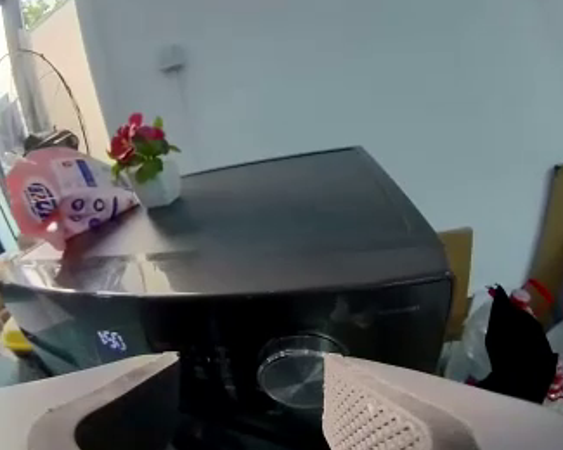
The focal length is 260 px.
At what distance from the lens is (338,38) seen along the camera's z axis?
0.712 metres

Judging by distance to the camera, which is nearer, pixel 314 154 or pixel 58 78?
pixel 314 154

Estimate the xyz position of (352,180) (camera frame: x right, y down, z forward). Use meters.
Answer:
(0.097, -0.060, 0.353)

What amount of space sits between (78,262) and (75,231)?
142mm

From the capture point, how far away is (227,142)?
0.898 metres

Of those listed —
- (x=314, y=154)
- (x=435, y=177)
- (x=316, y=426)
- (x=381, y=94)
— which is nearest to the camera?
(x=316, y=426)

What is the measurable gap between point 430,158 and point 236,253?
0.853 metres

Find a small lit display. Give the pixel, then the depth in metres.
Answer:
[108, 341], 0.204 metres

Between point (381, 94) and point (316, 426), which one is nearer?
point (316, 426)

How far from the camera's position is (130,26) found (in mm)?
734

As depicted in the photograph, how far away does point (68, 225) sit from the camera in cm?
33.7

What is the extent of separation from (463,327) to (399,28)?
1077 mm

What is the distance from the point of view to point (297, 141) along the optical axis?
2.844 feet

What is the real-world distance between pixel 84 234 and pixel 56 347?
0.186 meters

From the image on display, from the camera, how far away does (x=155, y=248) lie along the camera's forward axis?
256mm

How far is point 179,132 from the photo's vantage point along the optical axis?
0.899 m

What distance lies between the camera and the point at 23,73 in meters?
1.119

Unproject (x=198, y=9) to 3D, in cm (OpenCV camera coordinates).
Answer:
(-25.4, -73.0, 70.4)
